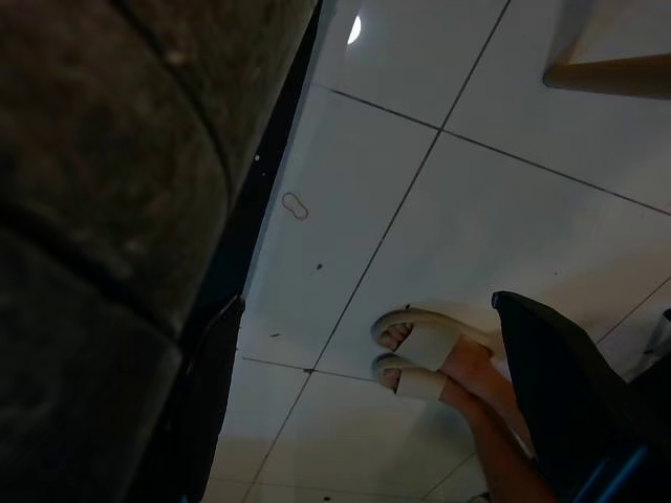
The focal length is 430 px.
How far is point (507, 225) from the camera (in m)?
0.644
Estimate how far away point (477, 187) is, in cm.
60.8
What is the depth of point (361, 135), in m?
0.563
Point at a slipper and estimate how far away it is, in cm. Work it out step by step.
Pixel: (434, 334)
Endpoints: (421, 365), (443, 315)
Apparent span = √((443 − 421)² + (365 − 315)²) = 55 px
Actual span ≈ 10.5 cm
Depth = focal length × actual span / apparent span = 430 × 10.5 / 55 = 82.1 cm
